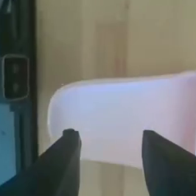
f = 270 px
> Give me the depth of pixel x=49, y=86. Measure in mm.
279 mm
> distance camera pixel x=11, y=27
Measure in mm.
264 mm
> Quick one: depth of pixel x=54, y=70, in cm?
27.6 cm
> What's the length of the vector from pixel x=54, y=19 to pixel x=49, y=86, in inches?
2.7 in
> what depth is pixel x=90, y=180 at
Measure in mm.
285 mm
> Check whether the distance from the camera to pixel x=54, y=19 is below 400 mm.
yes
